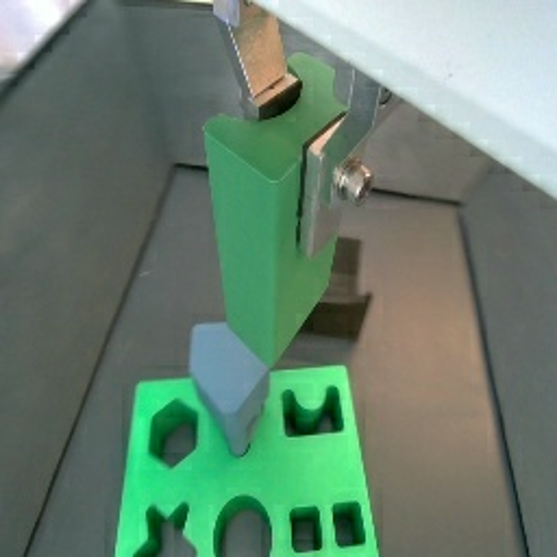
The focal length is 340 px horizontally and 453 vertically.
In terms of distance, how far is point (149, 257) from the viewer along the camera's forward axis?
1.676 feet

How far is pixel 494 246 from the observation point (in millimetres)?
491

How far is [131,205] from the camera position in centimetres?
51.3

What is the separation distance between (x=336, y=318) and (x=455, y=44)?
0.373 metres

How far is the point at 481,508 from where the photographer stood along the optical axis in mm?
358

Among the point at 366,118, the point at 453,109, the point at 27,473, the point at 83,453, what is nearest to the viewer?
the point at 453,109

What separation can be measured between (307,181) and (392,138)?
50.6 cm

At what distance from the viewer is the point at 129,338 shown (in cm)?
44.8

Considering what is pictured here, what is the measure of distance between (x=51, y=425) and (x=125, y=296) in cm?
15.3

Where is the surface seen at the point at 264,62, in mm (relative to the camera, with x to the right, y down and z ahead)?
(-3, -63, 130)

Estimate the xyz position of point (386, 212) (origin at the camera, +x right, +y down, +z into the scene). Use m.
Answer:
(0.189, -0.086, 0.564)

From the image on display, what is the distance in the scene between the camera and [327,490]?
0.320 m

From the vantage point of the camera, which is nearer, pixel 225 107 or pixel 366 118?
pixel 366 118

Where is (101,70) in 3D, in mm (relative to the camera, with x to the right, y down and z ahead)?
(-265, -244, 523)

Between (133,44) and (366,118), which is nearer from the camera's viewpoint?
(366,118)

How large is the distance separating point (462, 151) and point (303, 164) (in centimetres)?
55.0

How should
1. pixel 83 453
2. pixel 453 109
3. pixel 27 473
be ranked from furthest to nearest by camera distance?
pixel 83 453
pixel 27 473
pixel 453 109

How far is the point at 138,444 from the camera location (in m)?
0.337

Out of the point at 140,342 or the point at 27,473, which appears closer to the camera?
the point at 27,473

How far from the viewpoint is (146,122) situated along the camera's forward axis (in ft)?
1.878

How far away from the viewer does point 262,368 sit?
266 mm

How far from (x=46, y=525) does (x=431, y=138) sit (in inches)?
25.82

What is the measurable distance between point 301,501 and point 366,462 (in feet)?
0.334
